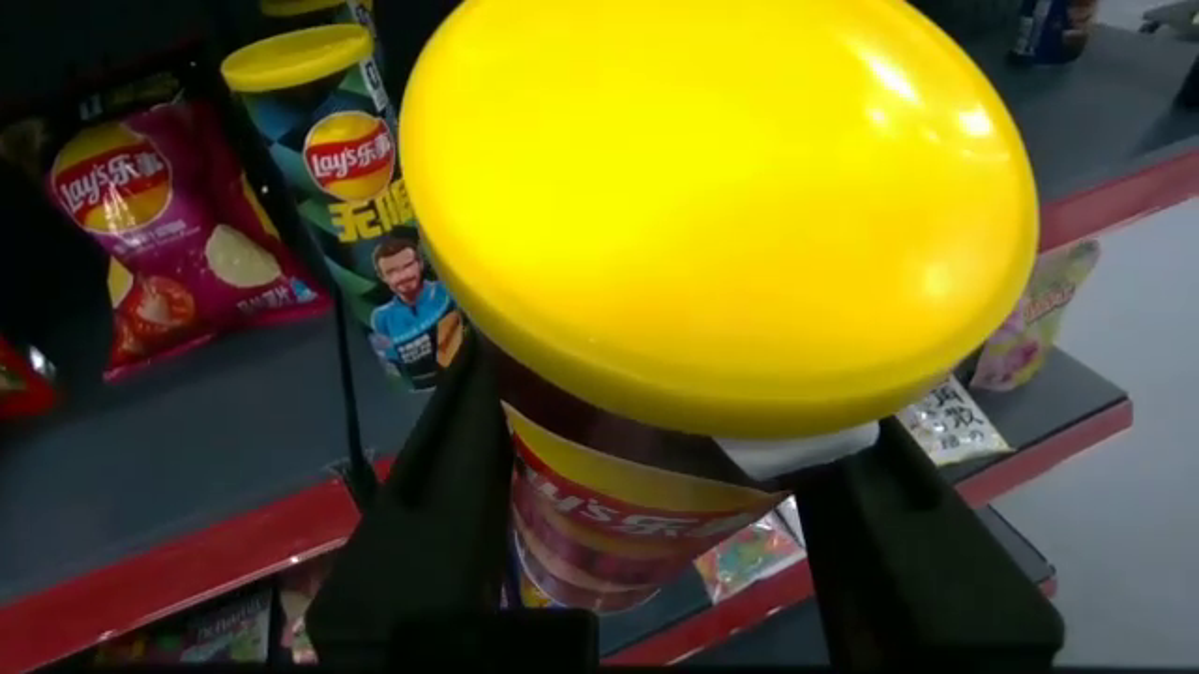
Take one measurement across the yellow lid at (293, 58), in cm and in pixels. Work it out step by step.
Actual size ~ 6.7 cm
Opposite edges: (223, 76), (370, 39)
Apparent size = sqrt((370 - 223)**2 + (76 - 39)**2) = 152 px
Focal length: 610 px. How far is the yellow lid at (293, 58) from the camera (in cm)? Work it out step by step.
Distance from the camera = focal length * actual size / apparent size = 610 * 6.7 / 152 = 26.9 cm
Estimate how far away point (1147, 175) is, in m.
0.464
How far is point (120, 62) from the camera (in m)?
0.451
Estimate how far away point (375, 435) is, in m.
0.372
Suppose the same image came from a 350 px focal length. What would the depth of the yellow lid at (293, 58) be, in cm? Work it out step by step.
Distance from the camera = focal length * actual size / apparent size = 350 * 6.7 / 152 = 15.4 cm
